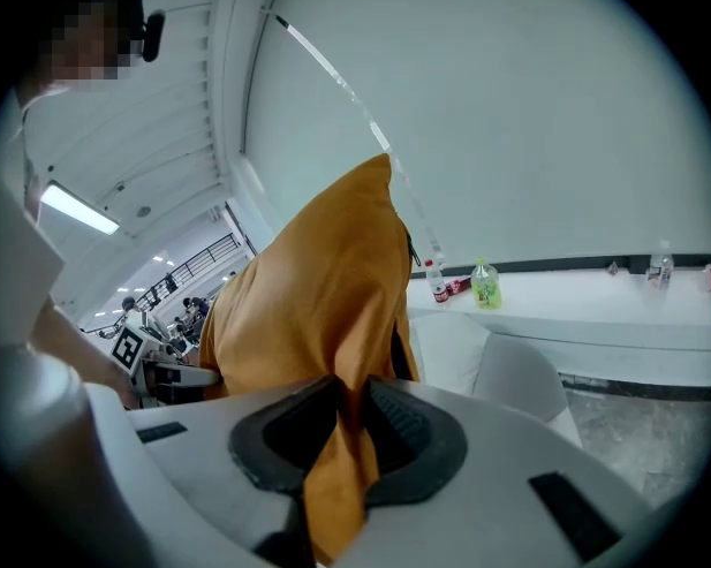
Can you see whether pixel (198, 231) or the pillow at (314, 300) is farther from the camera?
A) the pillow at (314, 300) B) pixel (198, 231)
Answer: B)
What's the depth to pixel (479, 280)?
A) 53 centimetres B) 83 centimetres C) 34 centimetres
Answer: A)
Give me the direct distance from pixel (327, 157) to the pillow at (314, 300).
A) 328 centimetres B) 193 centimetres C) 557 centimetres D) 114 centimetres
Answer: D)
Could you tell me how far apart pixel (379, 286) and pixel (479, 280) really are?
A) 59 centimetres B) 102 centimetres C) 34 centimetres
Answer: A)
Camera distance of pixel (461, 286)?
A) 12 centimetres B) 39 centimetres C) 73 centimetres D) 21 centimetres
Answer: C)
